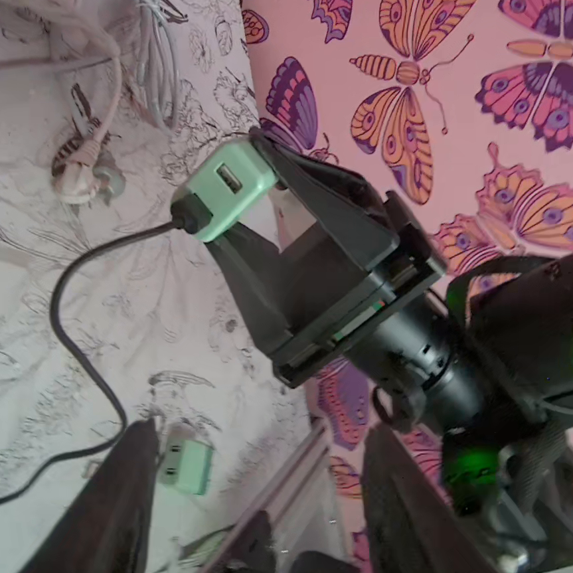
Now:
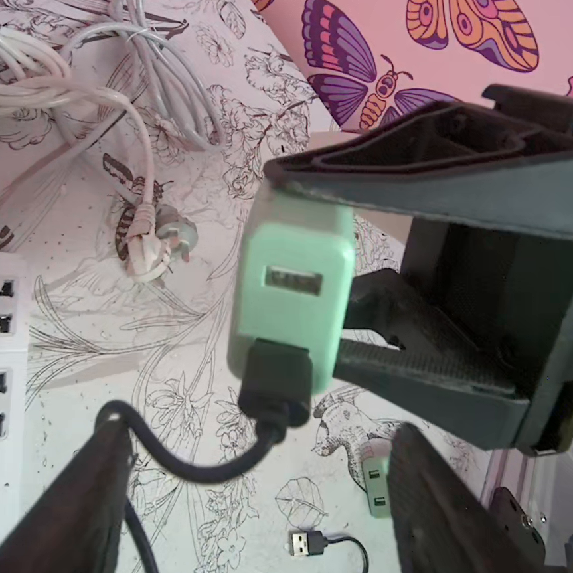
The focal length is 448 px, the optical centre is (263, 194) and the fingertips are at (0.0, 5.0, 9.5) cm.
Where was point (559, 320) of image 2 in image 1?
[329, 306]
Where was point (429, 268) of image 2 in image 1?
[296, 257]
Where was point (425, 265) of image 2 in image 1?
[295, 254]
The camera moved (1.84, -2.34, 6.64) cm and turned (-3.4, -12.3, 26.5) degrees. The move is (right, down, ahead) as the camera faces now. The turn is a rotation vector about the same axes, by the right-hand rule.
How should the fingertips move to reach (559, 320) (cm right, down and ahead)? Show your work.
In image 1: (329, 306)
Lens distortion: small
Corrected for the turn = (329, 306) rotated by (3.4, 12.3, -26.5) degrees = (468, 219)
Shift in y = 219 − 320 = -101 px
Pixels from centre = 219 − 194 = 25 px
Depth = (focal length × move down − pixels from centre × move ahead) ÷ shift = (448 × (-2.34) − 25 × 6.64) ÷ (-101) = (-1048.32 − 166) ÷ (-101) = -1214.32 ÷ (-101) = 12.0 cm
Right of the camera ≈ 7.9 cm
Down from the camera ≈ 3.2 cm
From the fingertips = (right, down, depth) − fingertips = (7.9, 3.2, 12.0) − (0.0, 5.0, 9.5) = (7.9, -1.8, 2.5) cm
Is that point where the fingertips would close? no
